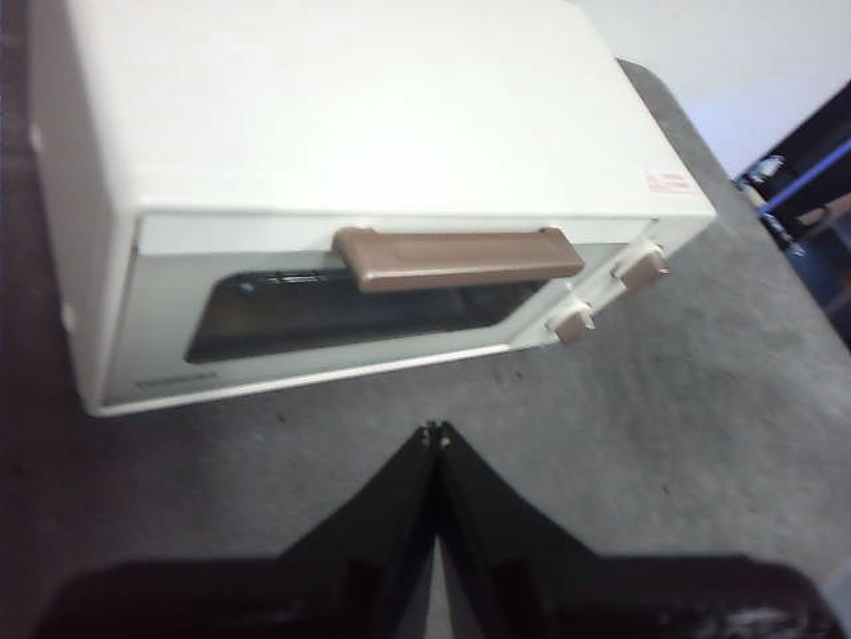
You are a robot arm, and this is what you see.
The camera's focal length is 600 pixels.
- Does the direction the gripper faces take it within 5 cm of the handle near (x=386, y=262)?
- Yes.
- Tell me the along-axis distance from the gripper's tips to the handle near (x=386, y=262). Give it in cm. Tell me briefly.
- The gripper's remaining advance to be level with the handle near (x=386, y=262) is 13 cm.
